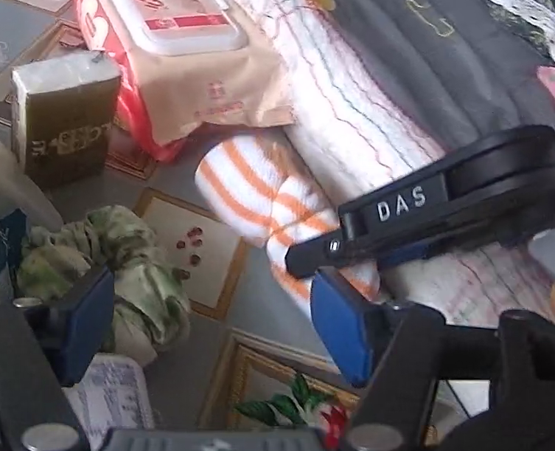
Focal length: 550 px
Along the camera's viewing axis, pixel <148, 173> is 32.4 cm out.
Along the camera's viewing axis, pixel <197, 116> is 33.4 cm out.
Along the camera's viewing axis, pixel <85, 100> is 25.8 cm out.
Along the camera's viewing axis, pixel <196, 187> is 32.7 cm out.
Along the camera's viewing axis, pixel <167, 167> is 33.0 cm out.
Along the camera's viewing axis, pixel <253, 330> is 27.6 cm out.
